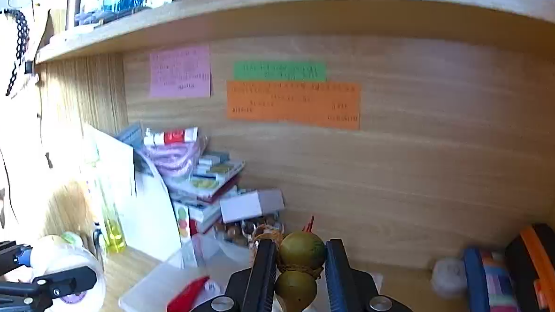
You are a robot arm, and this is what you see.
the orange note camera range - 39 cm.
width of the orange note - 6 cm.
